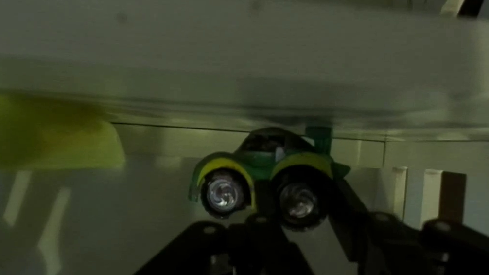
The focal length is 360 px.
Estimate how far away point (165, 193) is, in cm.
28.0
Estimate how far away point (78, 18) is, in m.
0.052
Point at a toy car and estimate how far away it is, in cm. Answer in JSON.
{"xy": [275, 157], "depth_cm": 16.7}
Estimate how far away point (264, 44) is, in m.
0.055
